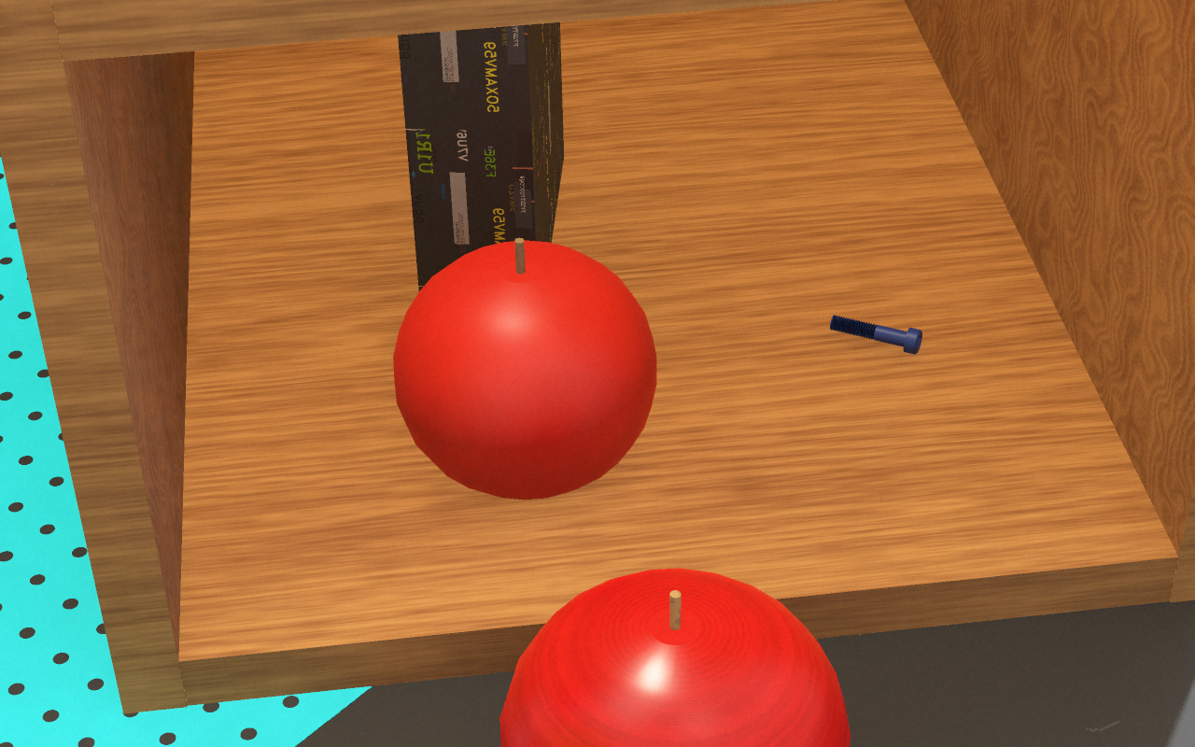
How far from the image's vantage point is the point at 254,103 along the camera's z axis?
2.595 feet

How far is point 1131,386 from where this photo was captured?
623mm

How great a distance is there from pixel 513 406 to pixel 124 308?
10.7cm

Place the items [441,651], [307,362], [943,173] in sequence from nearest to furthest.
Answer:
[441,651], [307,362], [943,173]

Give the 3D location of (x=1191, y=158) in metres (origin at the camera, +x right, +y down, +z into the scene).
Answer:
(0.152, -0.055, 0.561)

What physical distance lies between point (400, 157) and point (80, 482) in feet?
0.845

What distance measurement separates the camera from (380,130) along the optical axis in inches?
30.53

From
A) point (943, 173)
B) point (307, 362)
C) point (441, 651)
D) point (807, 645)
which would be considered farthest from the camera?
point (943, 173)

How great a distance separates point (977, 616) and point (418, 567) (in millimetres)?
154

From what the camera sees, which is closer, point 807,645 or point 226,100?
point 807,645

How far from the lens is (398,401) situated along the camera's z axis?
0.607 m

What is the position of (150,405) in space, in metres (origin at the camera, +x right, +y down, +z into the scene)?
(-0.115, 0.008, 0.565)

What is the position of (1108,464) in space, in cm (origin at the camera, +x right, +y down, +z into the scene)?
(14.7, 2.6, 62.9)

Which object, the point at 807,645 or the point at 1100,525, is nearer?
the point at 807,645

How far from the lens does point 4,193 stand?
778 millimetres

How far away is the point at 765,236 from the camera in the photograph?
72.1 cm

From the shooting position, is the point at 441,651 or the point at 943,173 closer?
the point at 441,651

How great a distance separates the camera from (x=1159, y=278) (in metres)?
0.593

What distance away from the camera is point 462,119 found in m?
0.638

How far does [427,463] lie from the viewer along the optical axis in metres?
0.634

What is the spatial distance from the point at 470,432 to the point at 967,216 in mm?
224

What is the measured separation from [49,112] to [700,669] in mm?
186

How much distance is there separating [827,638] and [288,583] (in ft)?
0.485
